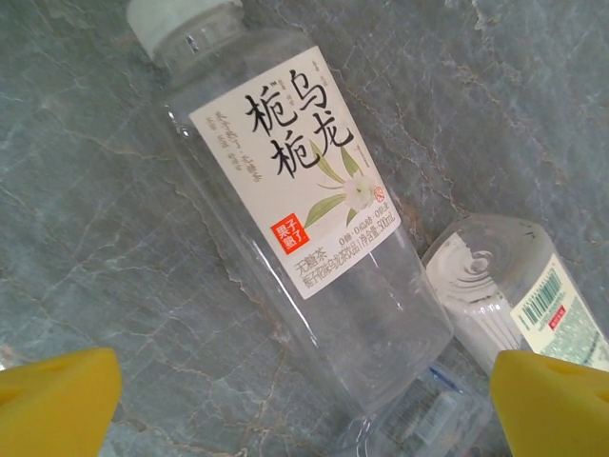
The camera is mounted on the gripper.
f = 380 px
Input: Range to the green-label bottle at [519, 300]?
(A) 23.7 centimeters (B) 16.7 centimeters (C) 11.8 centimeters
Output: (B)
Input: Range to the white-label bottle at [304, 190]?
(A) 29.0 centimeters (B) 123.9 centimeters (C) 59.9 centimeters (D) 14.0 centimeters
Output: (D)
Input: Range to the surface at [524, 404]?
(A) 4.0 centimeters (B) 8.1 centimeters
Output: (B)
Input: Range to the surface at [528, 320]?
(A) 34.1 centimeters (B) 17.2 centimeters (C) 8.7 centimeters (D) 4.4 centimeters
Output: (B)
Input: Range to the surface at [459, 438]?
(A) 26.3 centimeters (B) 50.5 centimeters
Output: (A)
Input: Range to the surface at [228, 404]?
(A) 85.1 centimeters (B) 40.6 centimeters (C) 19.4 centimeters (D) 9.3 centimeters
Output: (C)
